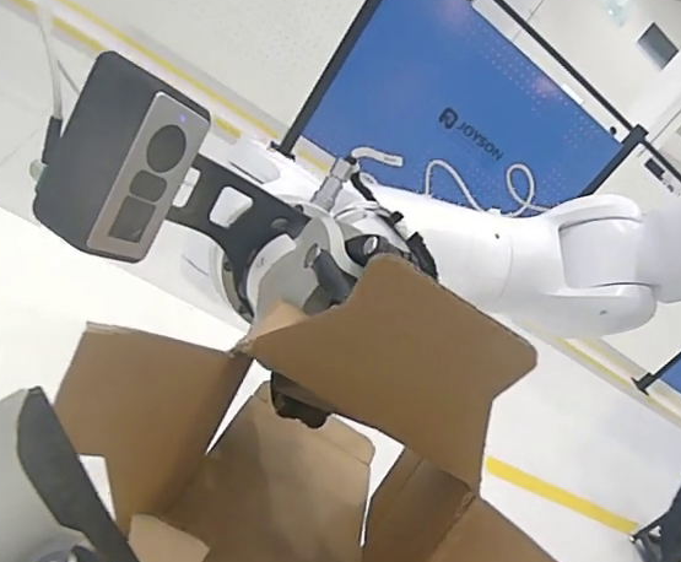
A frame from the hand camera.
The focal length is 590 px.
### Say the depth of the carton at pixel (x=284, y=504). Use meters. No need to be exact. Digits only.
0.22

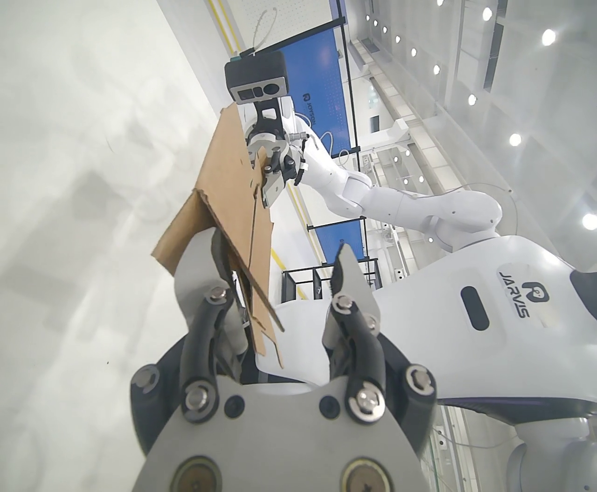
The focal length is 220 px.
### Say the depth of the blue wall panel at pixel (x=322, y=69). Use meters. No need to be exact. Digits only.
2.35

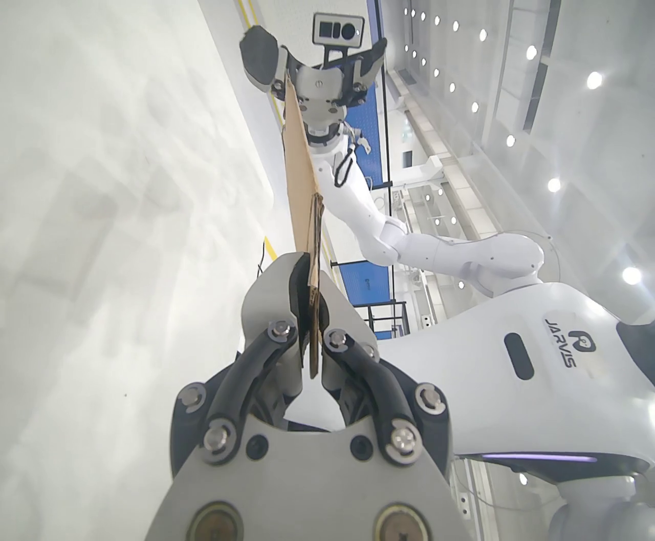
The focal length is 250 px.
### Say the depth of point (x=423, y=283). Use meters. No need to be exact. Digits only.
5.32

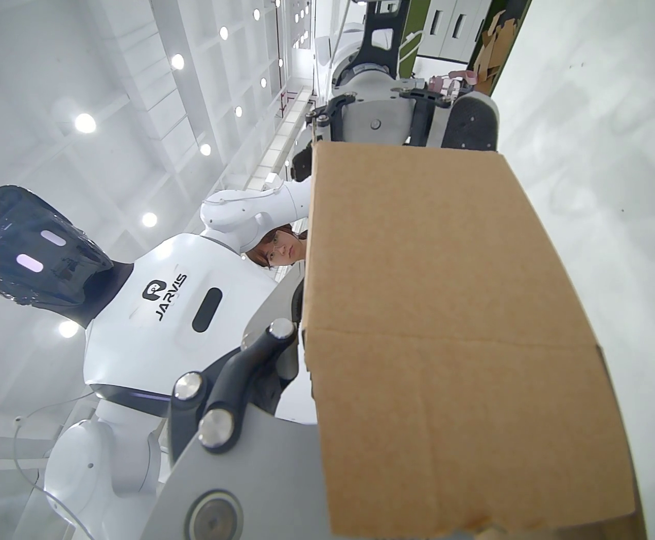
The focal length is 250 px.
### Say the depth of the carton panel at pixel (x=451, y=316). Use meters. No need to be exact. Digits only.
0.06

